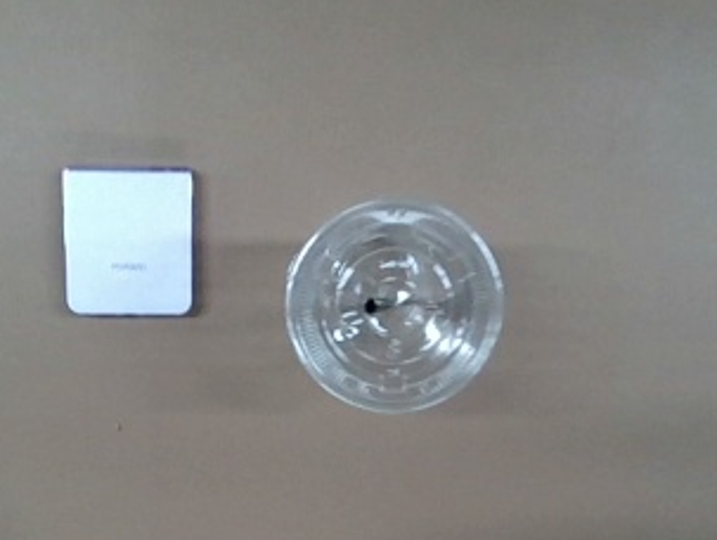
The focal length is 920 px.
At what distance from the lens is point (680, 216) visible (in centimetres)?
57.3

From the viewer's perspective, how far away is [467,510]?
576 millimetres

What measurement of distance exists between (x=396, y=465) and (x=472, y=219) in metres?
0.16

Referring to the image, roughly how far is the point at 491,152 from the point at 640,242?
4.21 inches

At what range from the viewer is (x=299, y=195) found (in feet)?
1.84

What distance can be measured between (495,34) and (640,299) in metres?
0.18

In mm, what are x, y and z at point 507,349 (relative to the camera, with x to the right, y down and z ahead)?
(92, 50, 572)

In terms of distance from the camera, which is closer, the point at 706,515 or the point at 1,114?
the point at 1,114

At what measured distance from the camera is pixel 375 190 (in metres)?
0.56

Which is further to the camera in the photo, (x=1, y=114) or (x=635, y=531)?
(x=635, y=531)

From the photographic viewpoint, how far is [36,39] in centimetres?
54.6

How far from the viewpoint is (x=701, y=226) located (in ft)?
1.88

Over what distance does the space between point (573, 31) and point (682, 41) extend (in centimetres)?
6.5

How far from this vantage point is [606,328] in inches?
22.61

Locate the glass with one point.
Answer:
(391, 309)

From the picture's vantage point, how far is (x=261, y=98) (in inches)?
21.87

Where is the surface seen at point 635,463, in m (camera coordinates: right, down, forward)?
(0.176, 0.123, 0.581)
